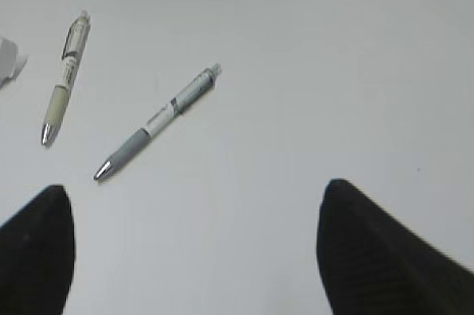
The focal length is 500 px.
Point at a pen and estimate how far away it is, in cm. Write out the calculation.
Pixel: (202, 83)
Endpoints: (95, 179), (220, 68)
Apparent span = √((220 - 95)² + (179 - 68)²) = 167 px
Physical span ≈ 14.4 cm
Depth = focal length · physical span / apparent span = 500 · 14.4 / 167 = 43.1 cm
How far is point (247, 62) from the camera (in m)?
0.441
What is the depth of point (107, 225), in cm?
36.0
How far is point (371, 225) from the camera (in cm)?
9.5
